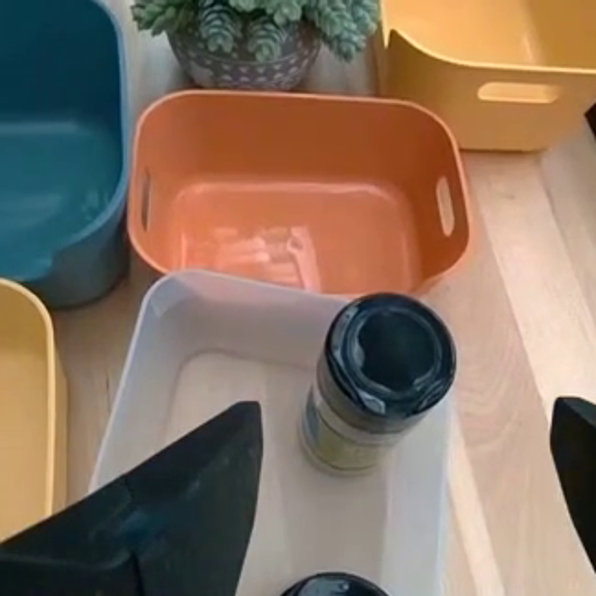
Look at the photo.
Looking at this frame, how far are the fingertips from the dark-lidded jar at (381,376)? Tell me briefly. Around 85 millimetres, I'd say.
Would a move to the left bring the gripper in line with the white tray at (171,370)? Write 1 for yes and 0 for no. 1
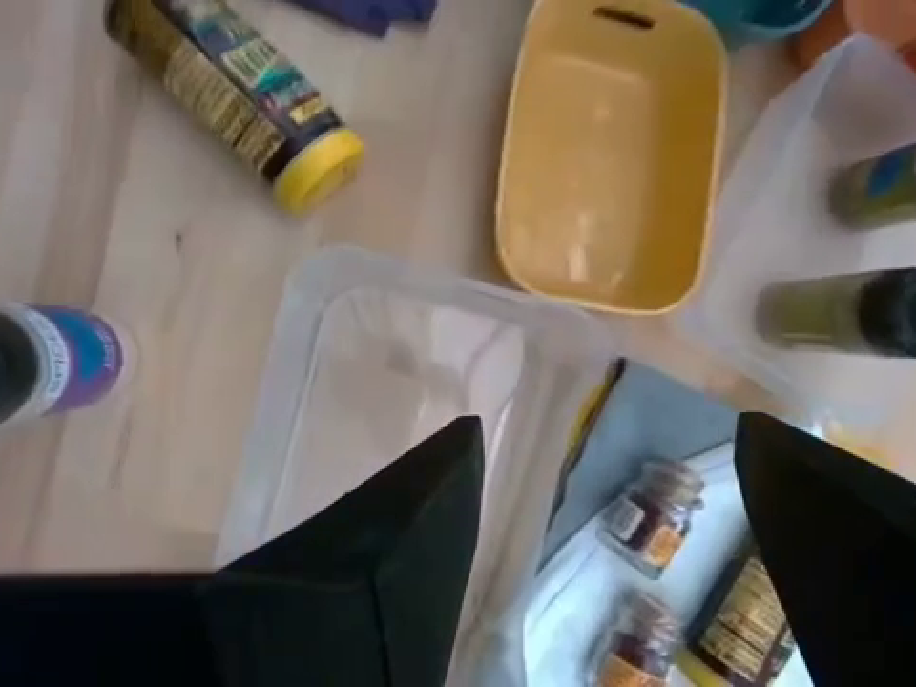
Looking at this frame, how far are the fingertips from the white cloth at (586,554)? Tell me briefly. Around 255 millimetres, I'd say.
